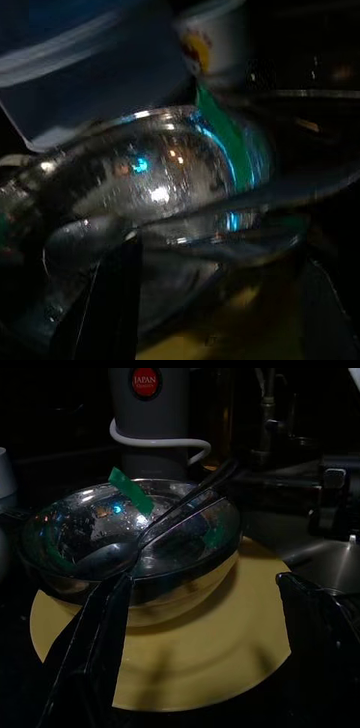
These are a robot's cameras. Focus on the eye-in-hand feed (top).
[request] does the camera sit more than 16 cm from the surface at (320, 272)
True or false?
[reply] False
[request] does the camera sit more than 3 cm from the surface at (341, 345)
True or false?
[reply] True
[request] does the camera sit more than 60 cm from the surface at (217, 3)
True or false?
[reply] False
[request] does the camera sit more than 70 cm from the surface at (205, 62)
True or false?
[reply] False
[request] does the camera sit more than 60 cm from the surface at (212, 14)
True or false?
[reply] False
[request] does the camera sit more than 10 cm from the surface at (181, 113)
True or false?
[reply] True
